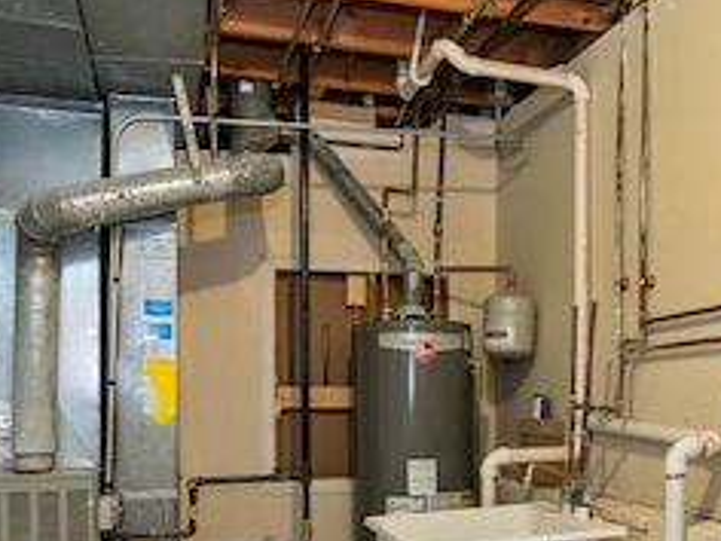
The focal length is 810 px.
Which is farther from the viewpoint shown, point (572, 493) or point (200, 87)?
point (200, 87)

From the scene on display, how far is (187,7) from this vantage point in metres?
2.35

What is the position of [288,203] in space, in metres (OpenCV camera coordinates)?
(-0.29, -0.26, 3.62)

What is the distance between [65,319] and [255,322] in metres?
0.91

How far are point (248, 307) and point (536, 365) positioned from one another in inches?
49.0

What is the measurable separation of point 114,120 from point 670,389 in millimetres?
2053

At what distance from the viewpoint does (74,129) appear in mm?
2925

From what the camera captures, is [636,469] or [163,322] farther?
[163,322]

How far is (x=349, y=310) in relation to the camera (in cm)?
371

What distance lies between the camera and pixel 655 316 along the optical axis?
236 cm

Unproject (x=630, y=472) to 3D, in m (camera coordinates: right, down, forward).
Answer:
(0.86, 0.64, 2.43)

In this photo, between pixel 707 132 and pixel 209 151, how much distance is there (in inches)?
76.8

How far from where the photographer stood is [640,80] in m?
2.57

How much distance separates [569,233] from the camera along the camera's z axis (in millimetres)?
3036

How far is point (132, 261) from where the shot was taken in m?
2.91

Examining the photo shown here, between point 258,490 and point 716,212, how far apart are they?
2.19m

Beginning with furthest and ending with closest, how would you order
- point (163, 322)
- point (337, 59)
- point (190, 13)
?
point (337, 59) > point (163, 322) > point (190, 13)

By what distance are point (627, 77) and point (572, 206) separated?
1.63 ft

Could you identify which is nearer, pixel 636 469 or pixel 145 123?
pixel 636 469

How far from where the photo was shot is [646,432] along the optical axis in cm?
223

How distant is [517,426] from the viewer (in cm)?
333

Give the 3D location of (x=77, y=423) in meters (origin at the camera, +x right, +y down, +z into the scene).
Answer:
(-0.94, 0.53, 2.76)

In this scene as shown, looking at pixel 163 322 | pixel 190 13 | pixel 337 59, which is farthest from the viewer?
pixel 337 59
